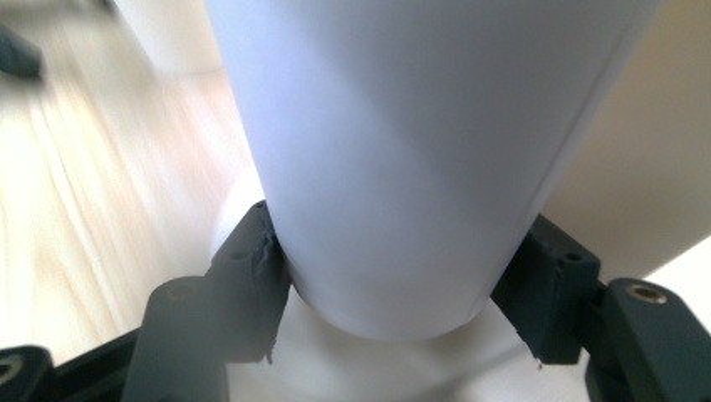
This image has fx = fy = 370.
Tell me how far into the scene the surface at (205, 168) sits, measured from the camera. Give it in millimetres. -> 159 millimetres
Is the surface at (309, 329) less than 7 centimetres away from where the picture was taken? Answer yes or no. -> no
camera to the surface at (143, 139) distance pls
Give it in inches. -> 6.6 inches
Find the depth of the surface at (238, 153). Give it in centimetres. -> 16.5 centimetres
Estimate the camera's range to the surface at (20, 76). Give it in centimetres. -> 18.3 centimetres
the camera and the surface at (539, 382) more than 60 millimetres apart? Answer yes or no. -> yes
